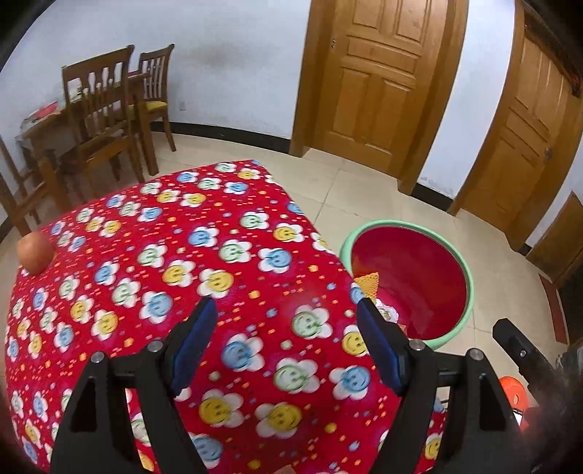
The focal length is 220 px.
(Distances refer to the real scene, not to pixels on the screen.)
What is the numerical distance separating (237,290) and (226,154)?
1599mm

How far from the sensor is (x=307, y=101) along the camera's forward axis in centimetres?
133.6

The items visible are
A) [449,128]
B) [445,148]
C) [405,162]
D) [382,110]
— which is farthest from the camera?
[405,162]

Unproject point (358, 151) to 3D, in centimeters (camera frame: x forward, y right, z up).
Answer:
(164.6, 56.0, 72.1)

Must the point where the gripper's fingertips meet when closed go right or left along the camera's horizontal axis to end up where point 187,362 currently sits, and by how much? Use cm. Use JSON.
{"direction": "left", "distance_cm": 4.0}

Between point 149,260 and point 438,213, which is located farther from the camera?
point 438,213

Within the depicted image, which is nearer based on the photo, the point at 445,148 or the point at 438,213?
the point at 445,148

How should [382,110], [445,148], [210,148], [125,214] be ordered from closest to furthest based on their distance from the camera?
[125,214] → [445,148] → [382,110] → [210,148]

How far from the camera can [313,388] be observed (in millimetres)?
166

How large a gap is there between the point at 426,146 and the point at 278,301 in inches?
59.73

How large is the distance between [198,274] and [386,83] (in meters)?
1.700

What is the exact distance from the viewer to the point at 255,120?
156.7 cm

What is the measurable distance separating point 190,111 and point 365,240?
2.031 metres

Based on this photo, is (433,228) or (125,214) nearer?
(125,214)

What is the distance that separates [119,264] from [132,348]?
116 millimetres

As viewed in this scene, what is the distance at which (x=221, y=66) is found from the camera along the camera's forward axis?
128.8 cm

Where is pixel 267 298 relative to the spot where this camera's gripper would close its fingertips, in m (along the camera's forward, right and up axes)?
(0.095, -0.022, -0.024)

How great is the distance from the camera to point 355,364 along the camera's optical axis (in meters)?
0.184

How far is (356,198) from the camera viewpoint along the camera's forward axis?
1366mm

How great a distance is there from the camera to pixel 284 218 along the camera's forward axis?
31.2cm

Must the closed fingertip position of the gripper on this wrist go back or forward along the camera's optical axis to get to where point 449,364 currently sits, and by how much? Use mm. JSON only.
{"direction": "back", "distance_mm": 71}

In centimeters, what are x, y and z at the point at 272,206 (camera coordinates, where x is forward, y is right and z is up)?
(32.9, -2.5, 5.1)

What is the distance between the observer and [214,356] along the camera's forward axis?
17.7cm

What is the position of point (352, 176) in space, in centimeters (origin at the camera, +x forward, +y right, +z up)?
(154.8, 46.3, 47.3)

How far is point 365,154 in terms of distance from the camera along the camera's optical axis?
1632 millimetres

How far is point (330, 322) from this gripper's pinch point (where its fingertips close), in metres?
0.105

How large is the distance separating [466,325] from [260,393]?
1153mm
